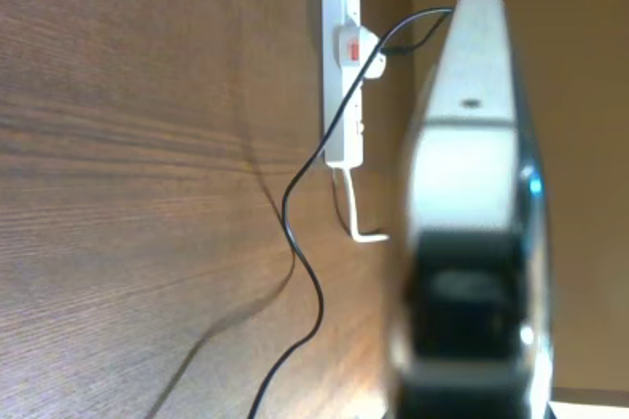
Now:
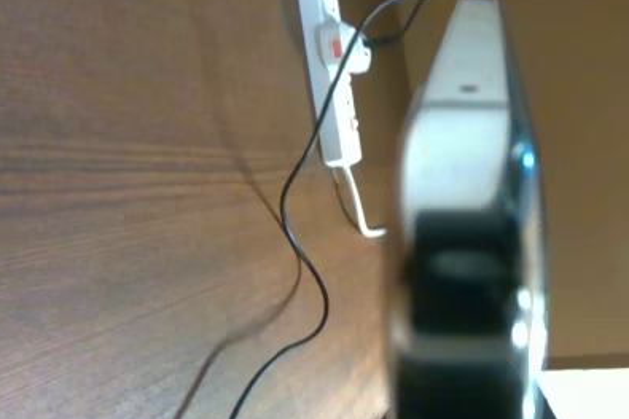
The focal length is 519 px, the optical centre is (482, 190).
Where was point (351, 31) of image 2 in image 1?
[372, 38]
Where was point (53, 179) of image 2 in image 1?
[64, 144]
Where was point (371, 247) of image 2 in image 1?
[360, 253]
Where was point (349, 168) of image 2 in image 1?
[349, 171]
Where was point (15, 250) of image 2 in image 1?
[16, 212]
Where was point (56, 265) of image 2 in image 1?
[54, 232]
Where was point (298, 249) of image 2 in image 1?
[295, 246]
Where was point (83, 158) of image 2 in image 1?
[96, 127]
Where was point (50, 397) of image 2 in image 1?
[27, 367]
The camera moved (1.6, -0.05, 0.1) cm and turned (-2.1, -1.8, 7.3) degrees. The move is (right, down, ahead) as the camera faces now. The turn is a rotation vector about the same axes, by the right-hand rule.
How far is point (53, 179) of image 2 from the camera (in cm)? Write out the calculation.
Match in image 1: (64, 144)
Lens distortion: too large to triangulate
Depth by eye ≈ 26.6 cm
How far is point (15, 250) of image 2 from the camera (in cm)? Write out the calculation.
Match in image 1: (16, 212)
Lens distortion: too large to triangulate
Depth by eye ≈ 24.3 cm
